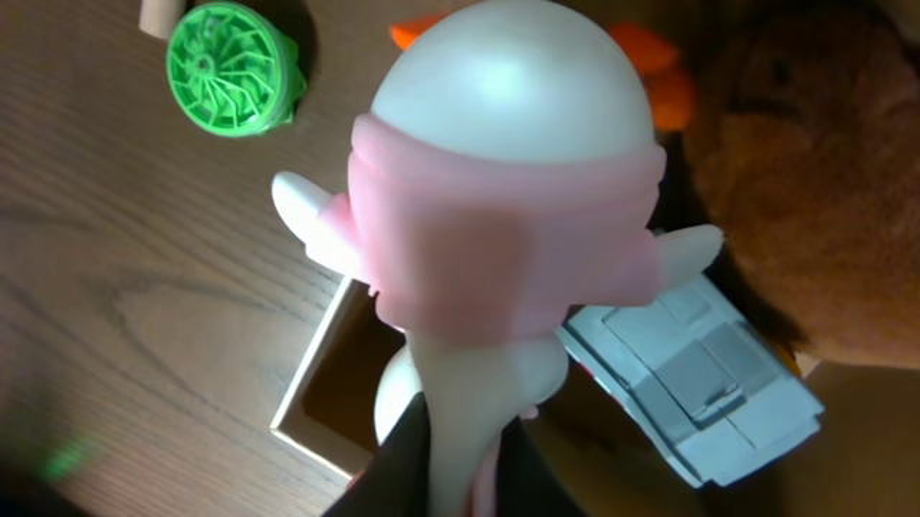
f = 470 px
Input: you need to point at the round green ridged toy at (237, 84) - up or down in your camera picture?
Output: up
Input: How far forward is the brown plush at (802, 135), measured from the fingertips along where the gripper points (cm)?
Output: roughly 5.6 centimeters
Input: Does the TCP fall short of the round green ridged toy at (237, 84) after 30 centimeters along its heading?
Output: no
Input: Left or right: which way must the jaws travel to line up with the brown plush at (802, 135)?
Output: right
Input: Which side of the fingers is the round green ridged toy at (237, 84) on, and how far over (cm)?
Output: 8.8 centimeters left
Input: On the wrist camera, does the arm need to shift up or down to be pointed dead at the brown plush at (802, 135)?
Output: up
